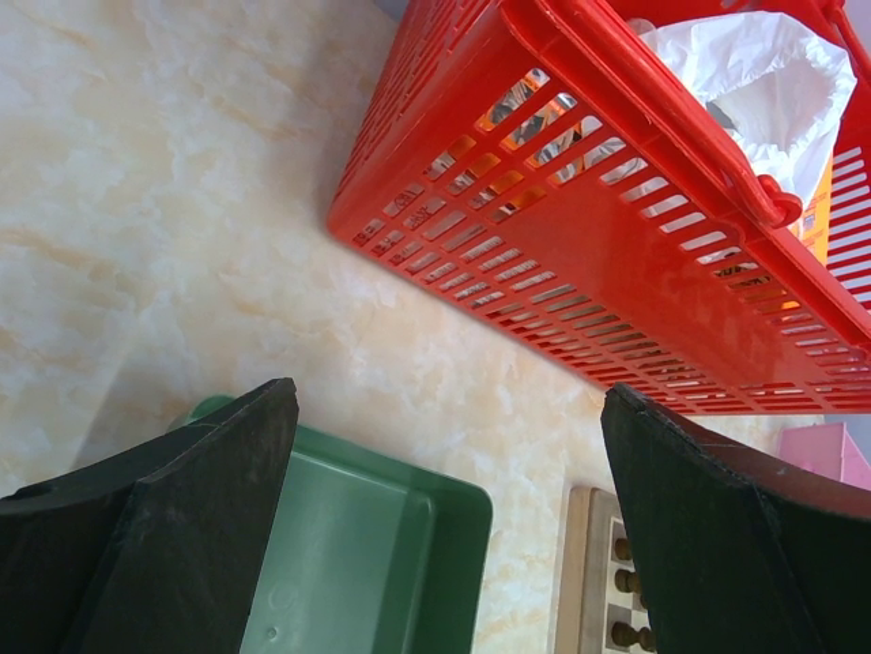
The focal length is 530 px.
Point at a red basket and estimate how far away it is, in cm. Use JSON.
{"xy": [606, 278], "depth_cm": 32.1}
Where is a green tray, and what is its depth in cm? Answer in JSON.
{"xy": [373, 564], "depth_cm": 32.6}
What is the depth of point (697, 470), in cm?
9.1
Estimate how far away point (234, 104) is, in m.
0.35
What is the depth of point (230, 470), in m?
0.11
